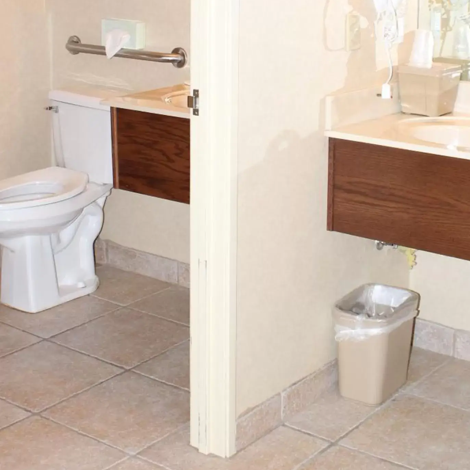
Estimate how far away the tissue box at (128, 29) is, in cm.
392.0
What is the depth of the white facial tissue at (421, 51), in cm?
323.8
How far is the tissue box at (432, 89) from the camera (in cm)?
320.9
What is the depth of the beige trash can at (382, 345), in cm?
307.8
